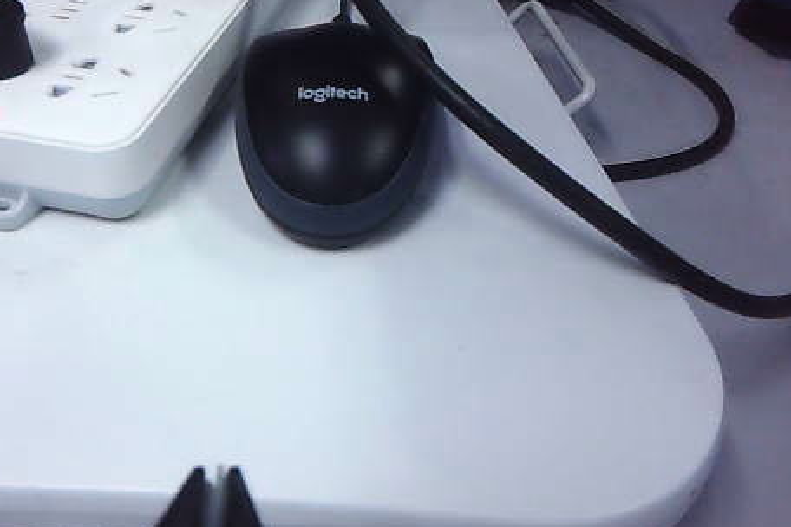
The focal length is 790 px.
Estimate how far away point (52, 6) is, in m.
0.280
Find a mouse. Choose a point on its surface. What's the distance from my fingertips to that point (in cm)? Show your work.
Where the fingertips would meet: at (213, 479), depth ≈ 9.6 cm
Mouse: at (333, 113), depth ≈ 21.6 cm
Forward = object depth − fingertip depth = 21.6 − 9.6 = 12.0 cm
Right of the fingertips ≈ 2.2 cm
Down from the fingertips ≈ -5.3 cm
Distance = √(forward² + right² + down²) = √(12.0² + 2.2² + (-5.3)²) = 13.3 cm
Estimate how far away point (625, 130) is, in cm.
37.3
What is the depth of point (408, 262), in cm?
21.2
